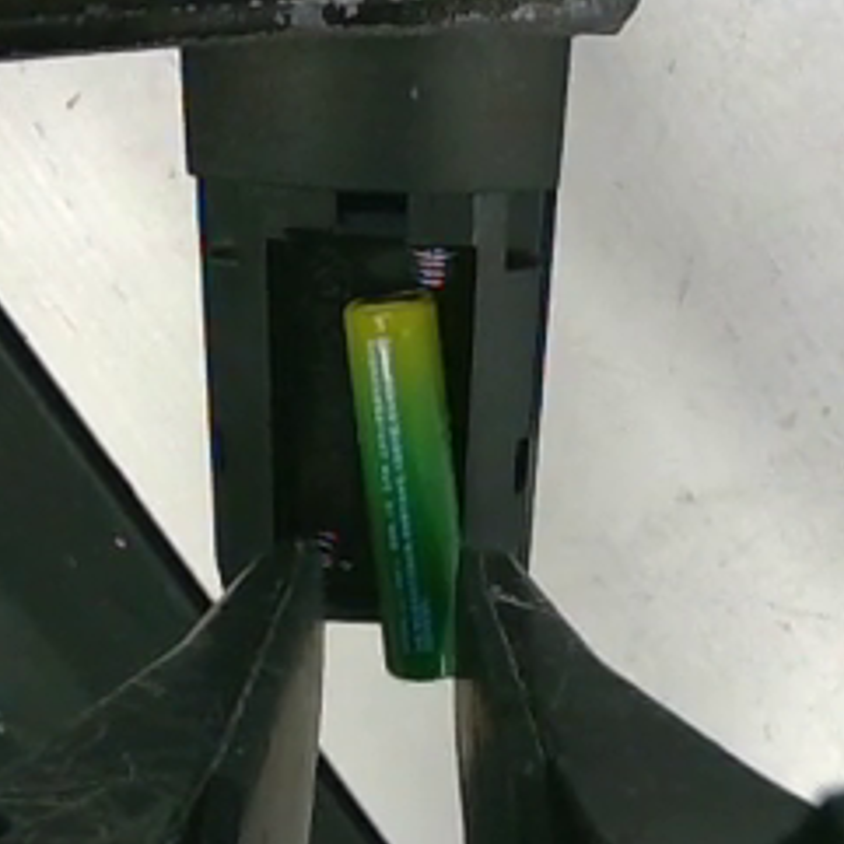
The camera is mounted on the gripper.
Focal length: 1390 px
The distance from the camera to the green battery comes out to 6 in.
